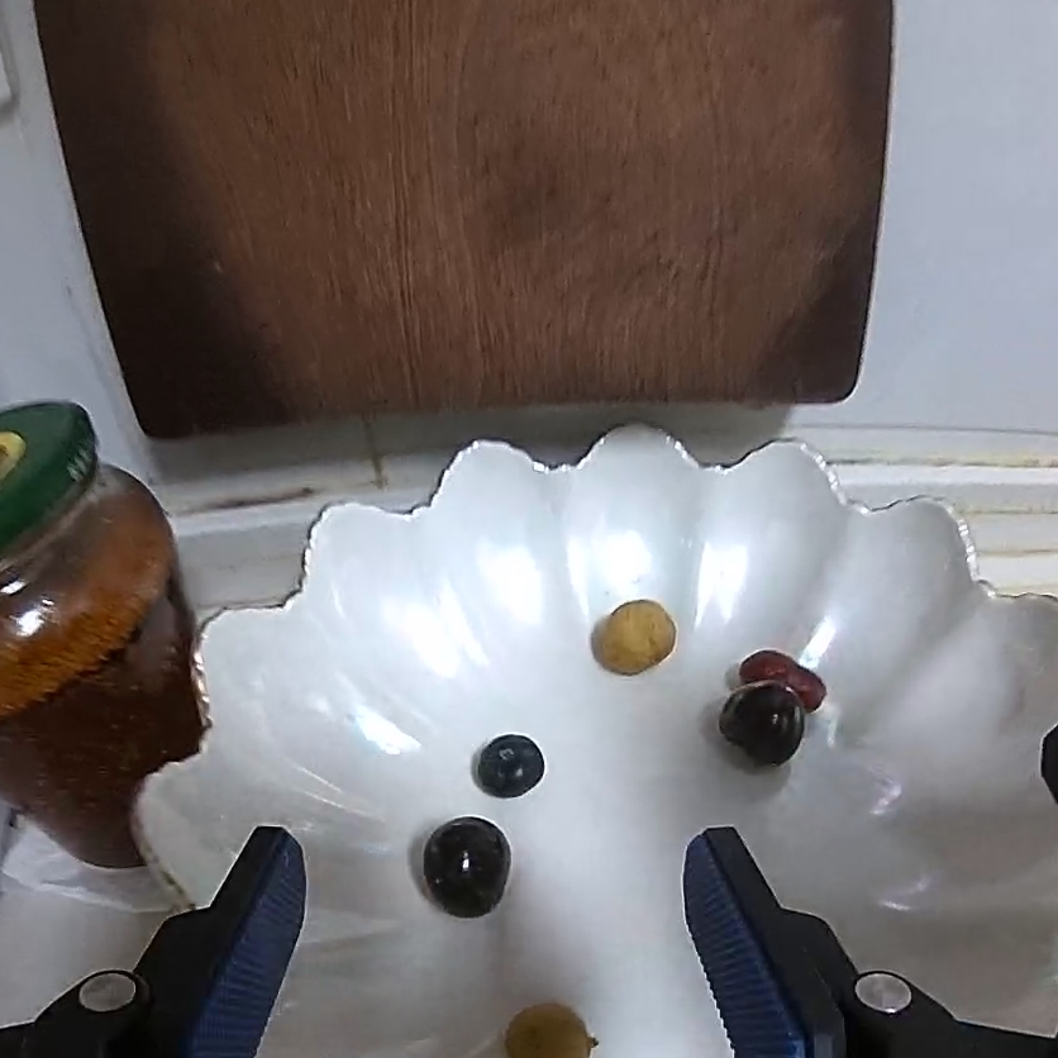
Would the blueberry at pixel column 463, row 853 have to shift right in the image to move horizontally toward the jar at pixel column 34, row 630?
no
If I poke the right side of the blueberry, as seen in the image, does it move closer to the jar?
yes
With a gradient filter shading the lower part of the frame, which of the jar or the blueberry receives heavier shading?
the blueberry
